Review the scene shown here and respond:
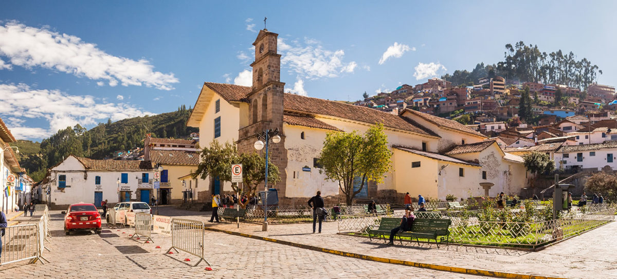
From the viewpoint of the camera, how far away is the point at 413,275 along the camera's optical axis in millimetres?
9461

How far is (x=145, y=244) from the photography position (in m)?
15.1

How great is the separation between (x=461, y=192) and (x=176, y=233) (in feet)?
108

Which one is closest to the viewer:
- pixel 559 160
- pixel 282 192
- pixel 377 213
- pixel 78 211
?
pixel 78 211

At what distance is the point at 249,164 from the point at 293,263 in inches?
562

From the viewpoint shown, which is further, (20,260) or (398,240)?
(398,240)

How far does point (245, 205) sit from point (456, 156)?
27.9 m

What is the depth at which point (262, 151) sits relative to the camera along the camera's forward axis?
30.8 metres

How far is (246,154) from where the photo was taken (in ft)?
84.7

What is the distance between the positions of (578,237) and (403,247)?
6.82 metres

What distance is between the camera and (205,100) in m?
41.6

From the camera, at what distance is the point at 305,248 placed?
14.5 metres

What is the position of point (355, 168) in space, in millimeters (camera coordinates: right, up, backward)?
(3106, -1884, -29125)

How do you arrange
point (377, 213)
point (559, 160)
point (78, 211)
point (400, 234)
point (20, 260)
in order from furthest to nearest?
point (559, 160)
point (377, 213)
point (78, 211)
point (400, 234)
point (20, 260)

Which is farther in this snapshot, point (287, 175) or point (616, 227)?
point (287, 175)

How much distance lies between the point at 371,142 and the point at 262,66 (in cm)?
1001

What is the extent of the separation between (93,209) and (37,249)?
29.7 feet

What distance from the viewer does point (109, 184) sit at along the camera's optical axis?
51.6 m

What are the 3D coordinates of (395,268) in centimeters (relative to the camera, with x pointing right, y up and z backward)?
(206, -306, -1048)

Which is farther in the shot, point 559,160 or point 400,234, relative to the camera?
point 559,160

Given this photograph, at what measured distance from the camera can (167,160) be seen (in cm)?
5447

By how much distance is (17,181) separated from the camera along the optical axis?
173 ft

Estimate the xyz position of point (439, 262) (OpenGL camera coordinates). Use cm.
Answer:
(320, -300, -1075)
